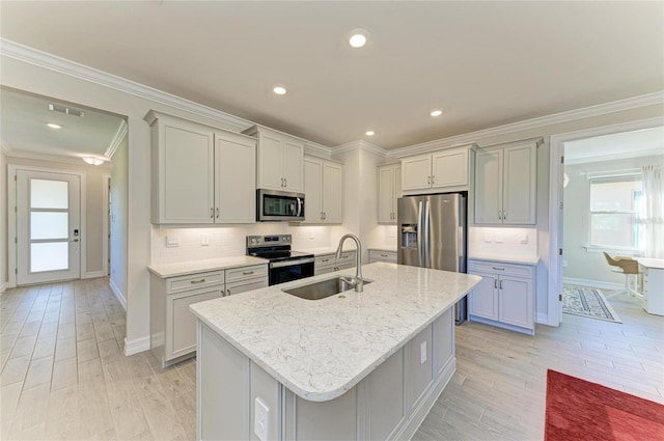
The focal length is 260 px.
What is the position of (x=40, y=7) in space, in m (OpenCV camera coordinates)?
(-1.85, -1.35, 1.67)

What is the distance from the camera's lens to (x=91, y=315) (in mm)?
3617

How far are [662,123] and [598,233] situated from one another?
137 inches

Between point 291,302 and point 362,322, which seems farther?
point 291,302

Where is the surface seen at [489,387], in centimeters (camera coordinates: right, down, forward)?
(129, 137, 215)

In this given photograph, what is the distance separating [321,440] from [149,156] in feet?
9.70

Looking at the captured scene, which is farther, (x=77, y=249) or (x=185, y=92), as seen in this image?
(x=77, y=249)

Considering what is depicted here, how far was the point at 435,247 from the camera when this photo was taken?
11.8 ft

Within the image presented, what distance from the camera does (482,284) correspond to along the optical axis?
137 inches

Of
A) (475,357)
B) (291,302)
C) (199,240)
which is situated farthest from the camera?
(199,240)

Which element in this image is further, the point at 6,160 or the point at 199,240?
the point at 6,160

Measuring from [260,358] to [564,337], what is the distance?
147 inches

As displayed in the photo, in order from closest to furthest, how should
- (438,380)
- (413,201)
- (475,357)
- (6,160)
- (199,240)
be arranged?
(438,380) < (475,357) < (199,240) < (413,201) < (6,160)

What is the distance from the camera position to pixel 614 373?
2.36 m

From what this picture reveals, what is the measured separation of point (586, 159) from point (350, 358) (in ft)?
22.6

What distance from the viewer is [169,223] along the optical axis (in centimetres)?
262

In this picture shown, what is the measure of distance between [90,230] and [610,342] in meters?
9.02

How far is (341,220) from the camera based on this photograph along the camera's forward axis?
4.63 m

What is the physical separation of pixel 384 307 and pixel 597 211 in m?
6.40

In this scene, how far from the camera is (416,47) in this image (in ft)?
6.59

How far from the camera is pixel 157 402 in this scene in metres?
1.97

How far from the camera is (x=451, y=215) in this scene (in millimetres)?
3486

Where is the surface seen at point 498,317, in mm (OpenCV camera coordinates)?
(2108, 1221, 3330)
